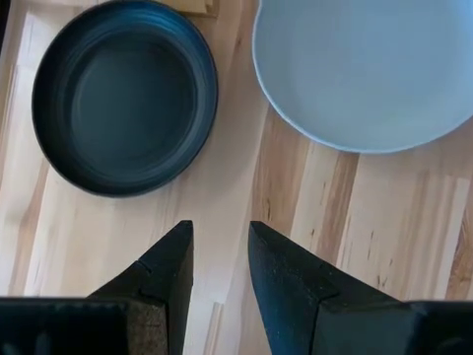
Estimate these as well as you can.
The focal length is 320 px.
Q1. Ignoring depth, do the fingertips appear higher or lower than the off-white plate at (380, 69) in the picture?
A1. lower

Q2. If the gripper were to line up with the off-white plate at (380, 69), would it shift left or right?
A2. right

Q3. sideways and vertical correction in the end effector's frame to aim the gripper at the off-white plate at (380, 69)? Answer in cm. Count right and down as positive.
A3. [15, -5]

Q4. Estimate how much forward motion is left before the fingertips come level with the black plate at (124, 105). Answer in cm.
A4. 24

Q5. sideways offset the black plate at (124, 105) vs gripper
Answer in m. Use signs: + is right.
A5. -0.08

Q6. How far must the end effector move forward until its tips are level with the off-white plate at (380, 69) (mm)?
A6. 201

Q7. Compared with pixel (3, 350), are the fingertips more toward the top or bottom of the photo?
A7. top

